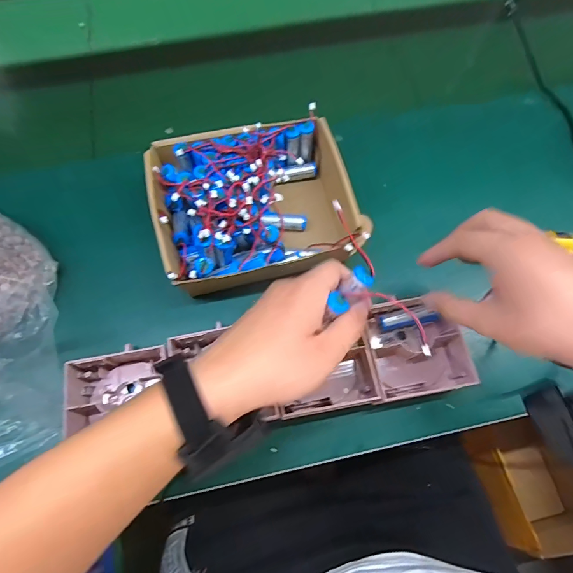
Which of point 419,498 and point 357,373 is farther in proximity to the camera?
point 419,498

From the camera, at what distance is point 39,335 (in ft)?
1.239

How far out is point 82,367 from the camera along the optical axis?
37.5cm

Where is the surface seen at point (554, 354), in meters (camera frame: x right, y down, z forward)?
(0.194, 0.049, 0.262)

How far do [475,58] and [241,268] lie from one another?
555 mm

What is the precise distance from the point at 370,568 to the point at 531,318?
31.2cm

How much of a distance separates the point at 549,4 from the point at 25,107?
1.069m

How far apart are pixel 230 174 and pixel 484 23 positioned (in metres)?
0.510

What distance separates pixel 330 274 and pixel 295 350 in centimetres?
7.1

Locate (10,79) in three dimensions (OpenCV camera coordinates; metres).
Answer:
(-0.556, -0.418, 0.731)

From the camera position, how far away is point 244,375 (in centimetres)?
24.5

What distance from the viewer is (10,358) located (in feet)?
1.285

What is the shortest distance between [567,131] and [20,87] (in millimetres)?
997

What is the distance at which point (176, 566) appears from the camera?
44.0 centimetres

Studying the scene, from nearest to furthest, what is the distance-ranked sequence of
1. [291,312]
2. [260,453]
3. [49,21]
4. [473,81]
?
[291,312]
[260,453]
[473,81]
[49,21]

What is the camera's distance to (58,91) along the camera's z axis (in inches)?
30.26

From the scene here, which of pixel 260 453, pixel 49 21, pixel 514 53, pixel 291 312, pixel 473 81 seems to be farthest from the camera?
pixel 49 21

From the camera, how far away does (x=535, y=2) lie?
712 millimetres

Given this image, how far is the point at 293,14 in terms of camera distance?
2.468ft

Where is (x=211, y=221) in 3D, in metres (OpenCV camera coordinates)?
(-0.079, -0.068, 0.383)

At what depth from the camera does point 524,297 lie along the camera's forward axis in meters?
0.269

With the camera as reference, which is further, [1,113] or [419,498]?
[1,113]

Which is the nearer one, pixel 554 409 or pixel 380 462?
pixel 554 409
